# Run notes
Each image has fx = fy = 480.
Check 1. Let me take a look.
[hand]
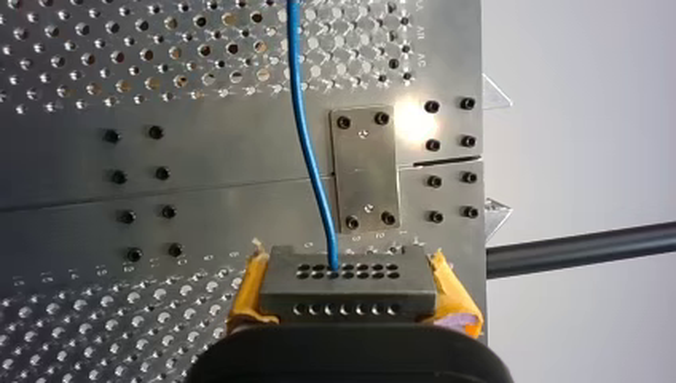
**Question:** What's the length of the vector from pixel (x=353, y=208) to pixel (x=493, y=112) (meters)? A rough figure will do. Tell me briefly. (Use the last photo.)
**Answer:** The distance is about 0.15 m.

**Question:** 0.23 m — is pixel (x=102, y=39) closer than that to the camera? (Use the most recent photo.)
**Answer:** no

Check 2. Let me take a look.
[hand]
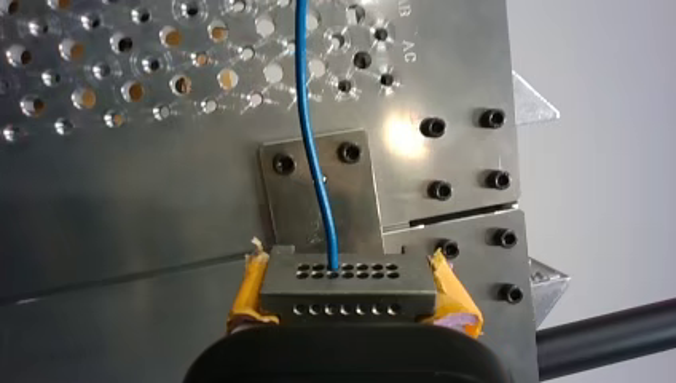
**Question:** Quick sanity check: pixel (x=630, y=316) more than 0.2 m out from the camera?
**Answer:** yes

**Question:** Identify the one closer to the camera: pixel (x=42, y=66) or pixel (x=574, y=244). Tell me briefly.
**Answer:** Closer: pixel (x=42, y=66)

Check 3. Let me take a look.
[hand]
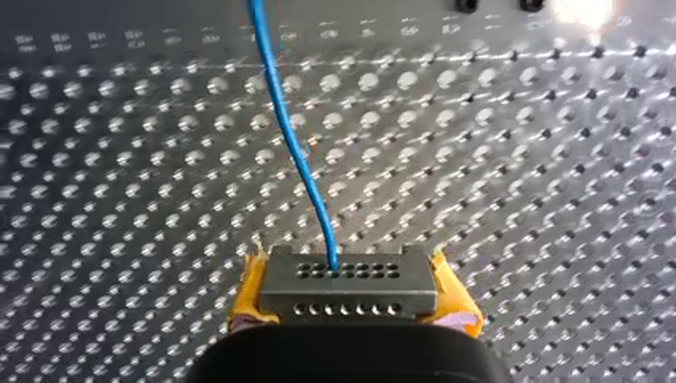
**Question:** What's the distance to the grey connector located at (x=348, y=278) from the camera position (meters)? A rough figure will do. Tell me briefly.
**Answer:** It's 0.12 m away.

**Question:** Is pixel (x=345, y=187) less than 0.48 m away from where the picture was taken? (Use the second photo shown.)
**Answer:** yes

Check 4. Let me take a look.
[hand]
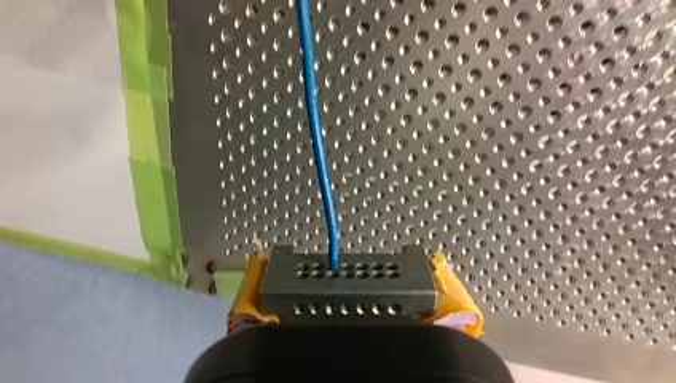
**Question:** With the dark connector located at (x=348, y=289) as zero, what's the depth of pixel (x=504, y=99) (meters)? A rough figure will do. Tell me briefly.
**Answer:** Roughly 0.23 m farther from the camera.

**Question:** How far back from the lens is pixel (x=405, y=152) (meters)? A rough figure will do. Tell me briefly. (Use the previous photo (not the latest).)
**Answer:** The camera is 0.26 m from pixel (x=405, y=152).

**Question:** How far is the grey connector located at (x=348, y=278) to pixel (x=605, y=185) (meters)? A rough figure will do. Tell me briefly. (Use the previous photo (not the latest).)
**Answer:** Around 0.21 m, point to point.

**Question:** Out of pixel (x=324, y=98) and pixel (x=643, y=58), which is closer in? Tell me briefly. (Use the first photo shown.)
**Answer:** The closer one is pixel (x=324, y=98).

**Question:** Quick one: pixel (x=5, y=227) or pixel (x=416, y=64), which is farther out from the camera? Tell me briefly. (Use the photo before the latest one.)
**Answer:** Probably pixel (x=5, y=227).

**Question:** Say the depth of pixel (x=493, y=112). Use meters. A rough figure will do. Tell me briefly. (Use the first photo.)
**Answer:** It's about 0.42 m away.

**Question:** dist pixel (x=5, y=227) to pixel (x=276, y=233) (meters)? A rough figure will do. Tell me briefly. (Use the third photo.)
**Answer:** That's roughly 0.17 m.

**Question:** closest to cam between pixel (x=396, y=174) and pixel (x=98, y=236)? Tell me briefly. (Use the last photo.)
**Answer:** Pixel (x=396, y=174), by the look of it.

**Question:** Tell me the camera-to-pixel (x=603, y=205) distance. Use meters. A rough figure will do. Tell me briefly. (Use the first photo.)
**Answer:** 0.46 m from the camera.

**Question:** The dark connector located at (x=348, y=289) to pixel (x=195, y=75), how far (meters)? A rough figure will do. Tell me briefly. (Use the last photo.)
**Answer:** Roughly 0.31 m.

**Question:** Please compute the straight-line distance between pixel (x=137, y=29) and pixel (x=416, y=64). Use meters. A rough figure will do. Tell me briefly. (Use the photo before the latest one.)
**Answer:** ~0.14 m

